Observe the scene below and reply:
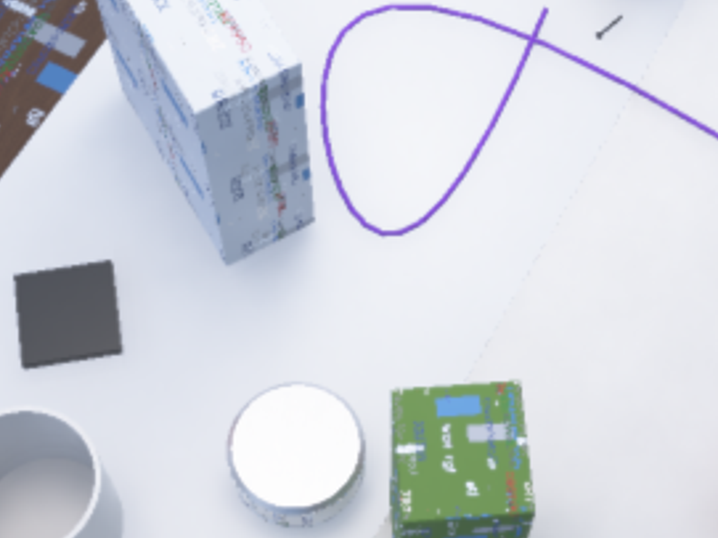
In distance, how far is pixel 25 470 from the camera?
103.3 centimetres

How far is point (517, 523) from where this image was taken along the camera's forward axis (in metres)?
0.827

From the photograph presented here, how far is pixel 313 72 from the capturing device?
1.154 m

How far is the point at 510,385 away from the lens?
839 mm

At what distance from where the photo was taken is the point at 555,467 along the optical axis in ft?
3.392

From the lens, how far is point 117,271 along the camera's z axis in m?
1.092

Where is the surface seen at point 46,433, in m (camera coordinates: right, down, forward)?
(-0.187, 0.098, 0.991)

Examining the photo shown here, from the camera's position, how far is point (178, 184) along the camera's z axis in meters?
1.113

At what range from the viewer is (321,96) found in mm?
1141

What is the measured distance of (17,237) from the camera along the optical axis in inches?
43.45
